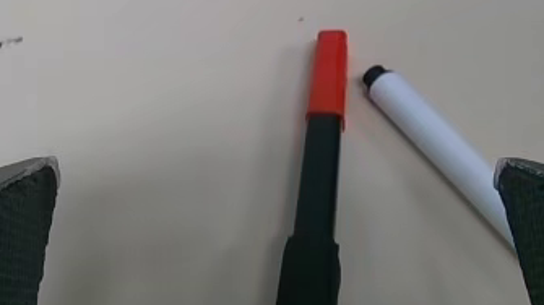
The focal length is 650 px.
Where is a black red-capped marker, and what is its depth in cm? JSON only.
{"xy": [304, 284], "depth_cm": 13.5}
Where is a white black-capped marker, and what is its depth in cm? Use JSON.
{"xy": [434, 150], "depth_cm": 15.7}
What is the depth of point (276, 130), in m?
0.17
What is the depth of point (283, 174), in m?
0.17
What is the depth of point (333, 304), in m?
0.14
